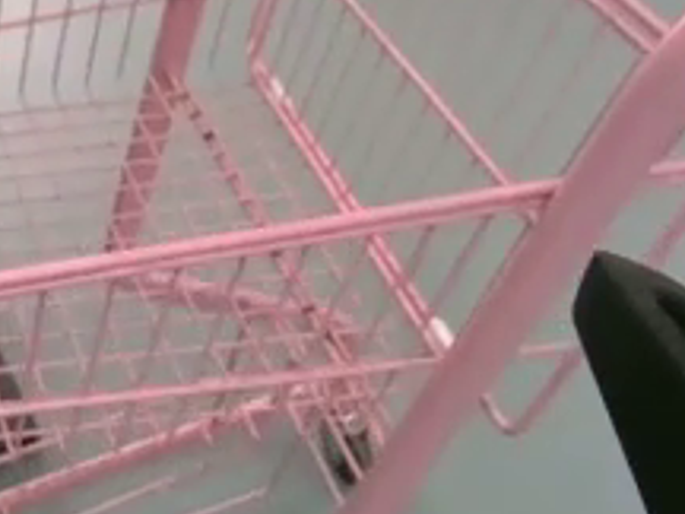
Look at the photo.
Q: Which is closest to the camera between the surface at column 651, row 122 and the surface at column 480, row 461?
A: the surface at column 651, row 122
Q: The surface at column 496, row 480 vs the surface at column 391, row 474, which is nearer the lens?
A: the surface at column 391, row 474
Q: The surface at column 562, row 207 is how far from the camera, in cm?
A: around 46.7 centimeters
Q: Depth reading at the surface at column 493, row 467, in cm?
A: around 122.6 centimeters
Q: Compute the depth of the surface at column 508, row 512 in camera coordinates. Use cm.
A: around 119.2 centimeters
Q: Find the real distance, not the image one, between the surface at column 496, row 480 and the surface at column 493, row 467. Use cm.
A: around 1.5 centimeters
